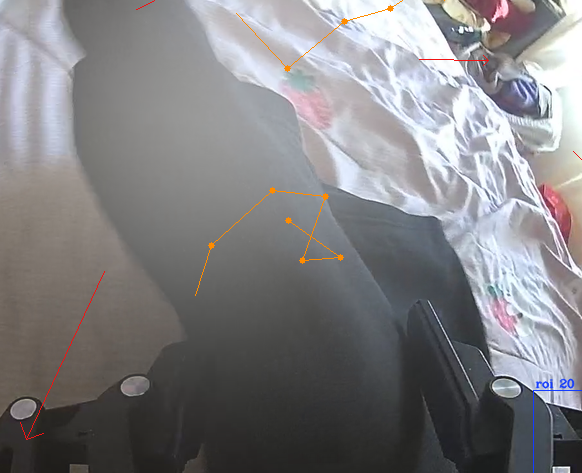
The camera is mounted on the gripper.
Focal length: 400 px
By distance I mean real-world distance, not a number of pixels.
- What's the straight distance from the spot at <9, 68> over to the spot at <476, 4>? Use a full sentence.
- A straight line from the spot at <9, 68> to the spot at <476, 4> would be 68.8 in long.
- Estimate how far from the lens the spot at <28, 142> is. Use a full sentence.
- The distance between the lens and the spot at <28, 142> is 7.8 in.
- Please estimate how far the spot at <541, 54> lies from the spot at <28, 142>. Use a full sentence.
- In the real scene, the spot at <541, 54> and the spot at <28, 142> are separated by 76.7 in, point to point.
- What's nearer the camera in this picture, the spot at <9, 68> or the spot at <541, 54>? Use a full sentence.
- Between the spot at <9, 68> and the spot at <541, 54>, the one closer to the camera is the spot at <9, 68>.
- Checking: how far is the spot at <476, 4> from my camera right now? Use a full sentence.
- The spot at <476, 4> sits 53.2 in from the camera.
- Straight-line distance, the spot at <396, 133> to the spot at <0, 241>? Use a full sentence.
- The straight-line distance between the spot at <396, 133> and the spot at <0, 241> is 14.1 in.
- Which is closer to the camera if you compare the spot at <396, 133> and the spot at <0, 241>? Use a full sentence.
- Comparing the spot at <396, 133> and the spot at <0, 241>, the smaller distance from the camera belongs to the spot at <0, 241>.
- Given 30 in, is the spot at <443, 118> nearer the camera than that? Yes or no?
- yes
